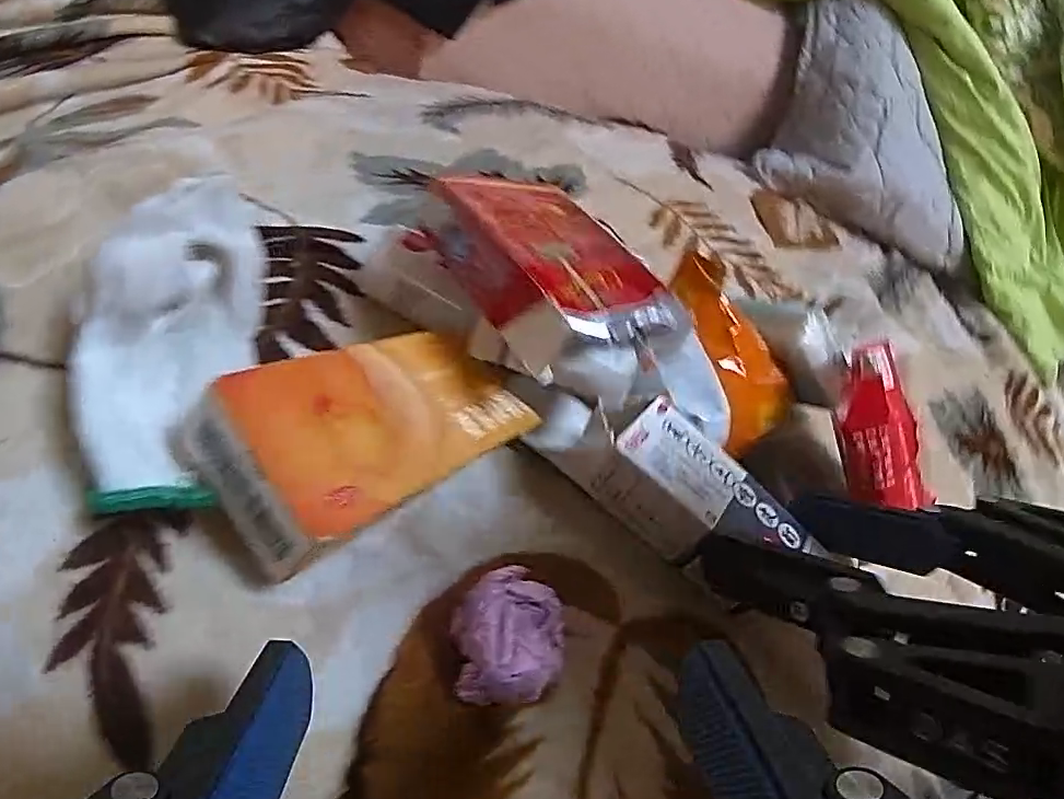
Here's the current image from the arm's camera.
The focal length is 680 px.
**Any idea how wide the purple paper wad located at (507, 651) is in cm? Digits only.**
2.8

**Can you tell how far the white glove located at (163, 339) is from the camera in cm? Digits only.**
15.8

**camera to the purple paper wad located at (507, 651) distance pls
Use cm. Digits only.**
15.3

